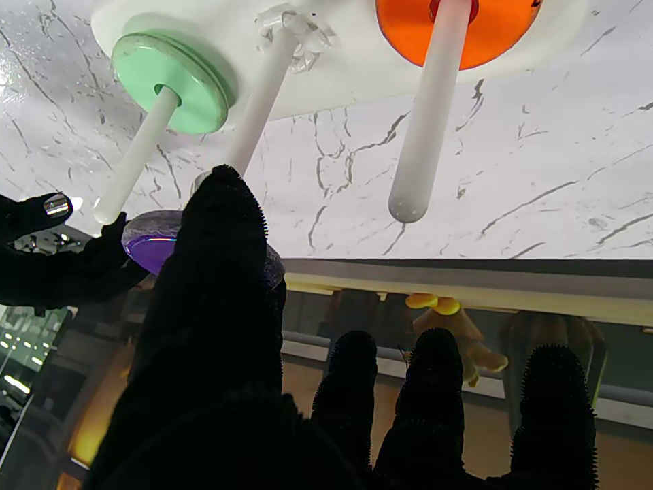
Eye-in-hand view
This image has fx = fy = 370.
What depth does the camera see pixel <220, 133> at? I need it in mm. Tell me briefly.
Pixel <220, 133> lies at roughly 307 millimeters from the camera.
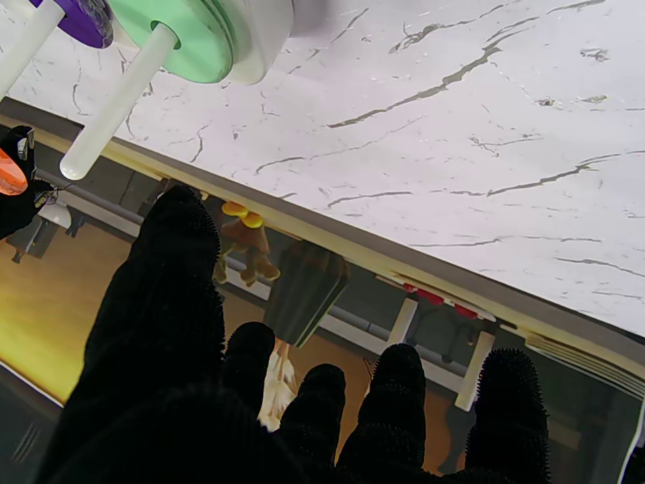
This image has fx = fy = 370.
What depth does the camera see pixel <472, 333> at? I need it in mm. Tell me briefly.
Pixel <472, 333> lies at roughly 622 millimeters from the camera.
